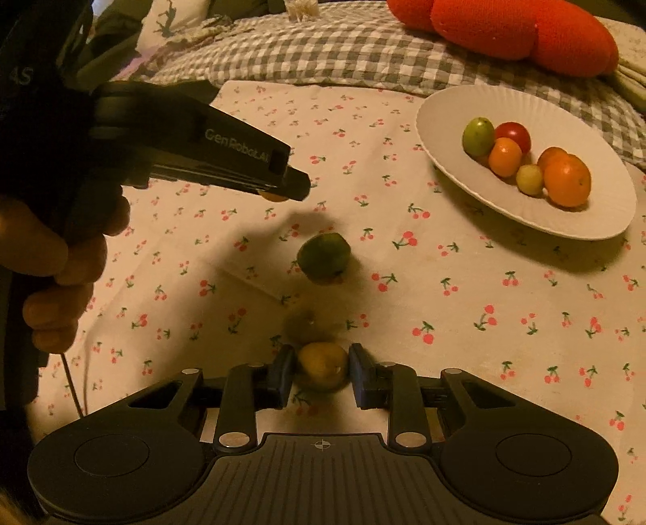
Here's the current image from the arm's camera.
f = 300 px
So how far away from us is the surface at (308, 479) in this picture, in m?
0.046 metres
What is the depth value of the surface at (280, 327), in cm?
18.7 centimetres
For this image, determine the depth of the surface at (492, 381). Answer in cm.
14.3 centimetres
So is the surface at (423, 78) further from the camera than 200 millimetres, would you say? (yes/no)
Yes
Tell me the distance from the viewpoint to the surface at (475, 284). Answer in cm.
17.6 centimetres
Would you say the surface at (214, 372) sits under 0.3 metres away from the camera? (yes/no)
Yes
